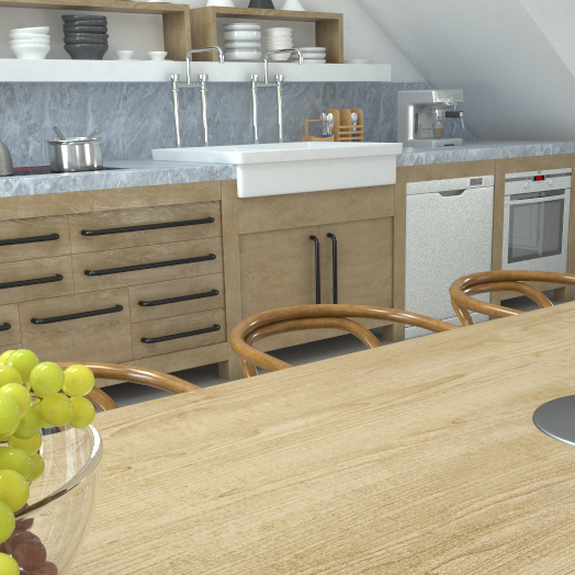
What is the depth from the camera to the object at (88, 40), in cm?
456.3
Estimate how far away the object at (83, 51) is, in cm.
457.0
